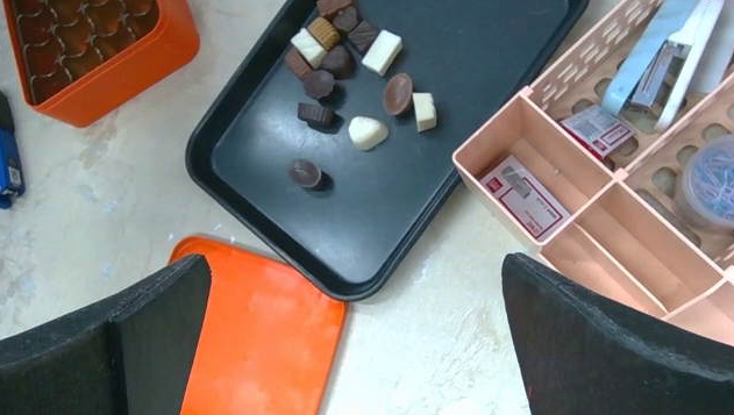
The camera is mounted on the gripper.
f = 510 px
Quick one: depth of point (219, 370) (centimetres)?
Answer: 45.6
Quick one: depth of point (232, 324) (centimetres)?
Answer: 46.1
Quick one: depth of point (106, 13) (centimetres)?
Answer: 53.0
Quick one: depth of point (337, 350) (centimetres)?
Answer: 43.1
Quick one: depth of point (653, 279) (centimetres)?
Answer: 36.4
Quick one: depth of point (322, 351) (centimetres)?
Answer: 43.1
